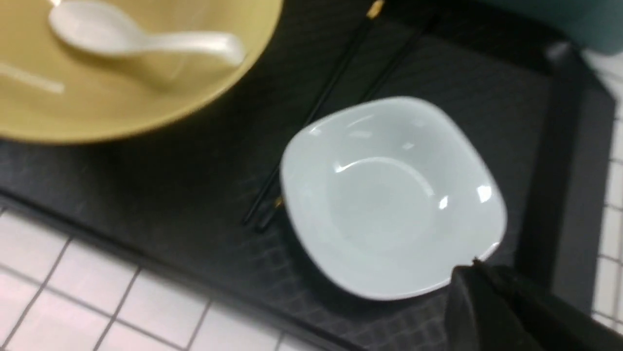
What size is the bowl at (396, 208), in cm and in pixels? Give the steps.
True span ≈ 13.2 cm
Edge pixels: (346, 109), (436, 289)
Span in the image = √((436 - 346)² + (289 - 109)²) = 201 px
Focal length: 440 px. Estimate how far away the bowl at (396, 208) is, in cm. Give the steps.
Depth = focal length · true span / span in the image = 440 · 13.2 / 201 = 28.9 cm
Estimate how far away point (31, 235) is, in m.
0.286
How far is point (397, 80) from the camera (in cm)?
35.8
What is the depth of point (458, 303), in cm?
9.7
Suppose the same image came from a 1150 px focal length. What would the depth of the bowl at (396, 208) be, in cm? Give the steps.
Depth = focal length · true span / span in the image = 1150 · 13.2 / 201 = 75.5 cm
